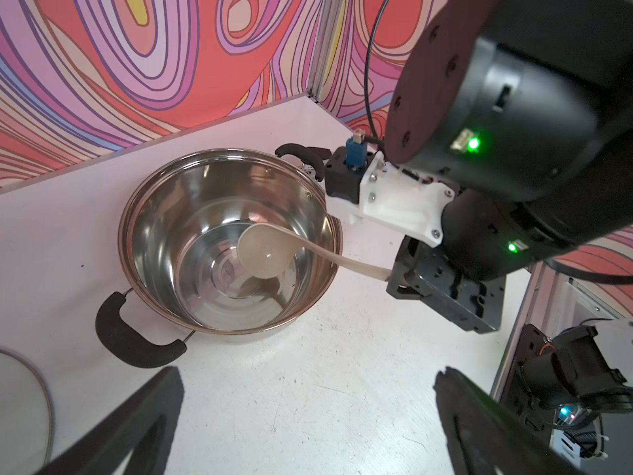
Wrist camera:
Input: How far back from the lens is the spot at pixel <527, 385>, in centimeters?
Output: Approximately 41.3 centimeters.
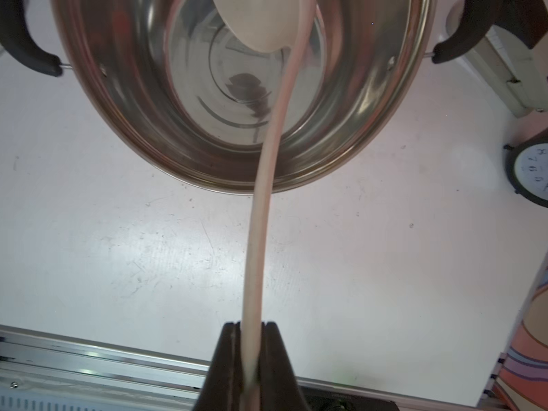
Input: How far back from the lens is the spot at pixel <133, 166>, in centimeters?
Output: Approximately 27.6 centimeters.
